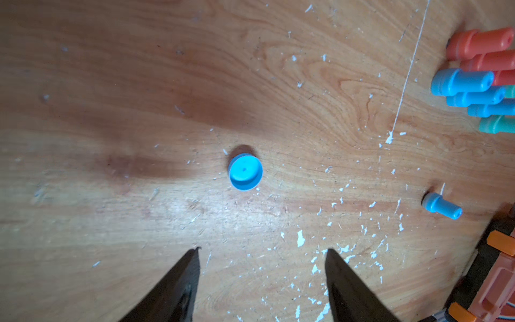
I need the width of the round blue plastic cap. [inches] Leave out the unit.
1.1
